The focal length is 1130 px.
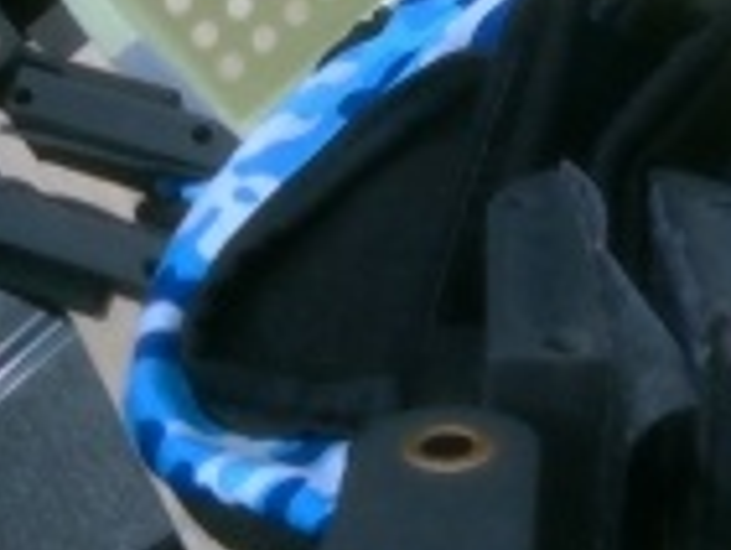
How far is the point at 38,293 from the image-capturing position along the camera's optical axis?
18.8cm

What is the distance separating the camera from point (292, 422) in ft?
0.384

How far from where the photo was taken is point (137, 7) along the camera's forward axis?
1.234 feet

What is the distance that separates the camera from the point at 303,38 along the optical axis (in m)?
0.407

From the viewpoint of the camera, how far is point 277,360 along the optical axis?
122mm

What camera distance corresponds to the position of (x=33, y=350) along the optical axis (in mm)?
1513

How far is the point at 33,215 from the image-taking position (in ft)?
0.582

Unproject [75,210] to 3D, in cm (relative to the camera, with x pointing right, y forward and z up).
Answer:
(-4.3, 17.8, 1.0)

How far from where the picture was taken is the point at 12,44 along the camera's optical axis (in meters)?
0.189

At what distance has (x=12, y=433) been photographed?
56.79 inches
